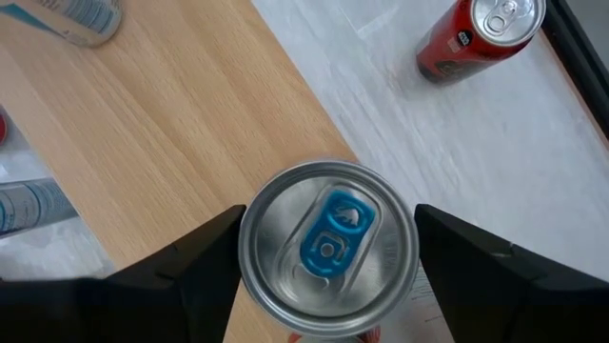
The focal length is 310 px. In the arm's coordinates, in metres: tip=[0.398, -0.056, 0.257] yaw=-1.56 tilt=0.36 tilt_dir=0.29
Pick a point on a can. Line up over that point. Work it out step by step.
Can: pixel (327, 250)
Going straight down, the gripper lands at: (333, 223)
Error right in the image: about -0.001 m
Error up in the image: about -0.004 m
Image right, in the arm's axes = (cos(yaw), sin(yaw)) = (cos(-1.56), sin(-1.56)) = (0.011, -1.000)
Image up, in the arm's axes = (-sin(yaw), cos(yaw)) = (1.000, 0.011)
Move = error right * image right + error up * image up = -0.001 * (0.011, -1.000) + (-0.004) * (1.000, 0.011) = (-0.004, 0.001) m
Target = tip + move = (0.398, -0.056) + (-0.004, 0.001) = (0.394, -0.055) m
Distance to move = sqrt((-0.004)^2 + 0.001^2) = 0.004 m
Lined up to begin with (within 0.02 m)? 0.004 < 0.02, so yes
